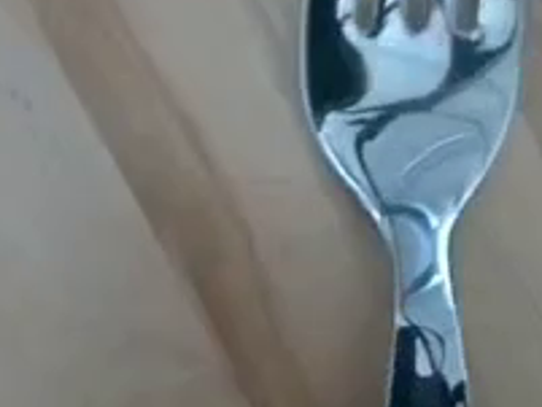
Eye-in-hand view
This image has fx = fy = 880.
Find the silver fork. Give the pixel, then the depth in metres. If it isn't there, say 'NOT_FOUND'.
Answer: (411, 128), 0.082 m
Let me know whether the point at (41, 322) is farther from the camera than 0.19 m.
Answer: no
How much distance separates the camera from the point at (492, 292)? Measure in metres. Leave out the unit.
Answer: 0.080
